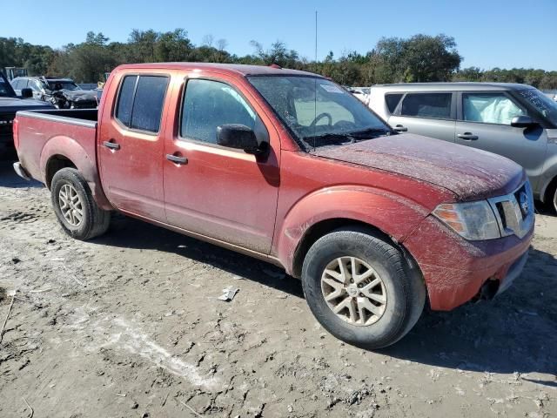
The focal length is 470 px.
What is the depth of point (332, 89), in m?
4.332
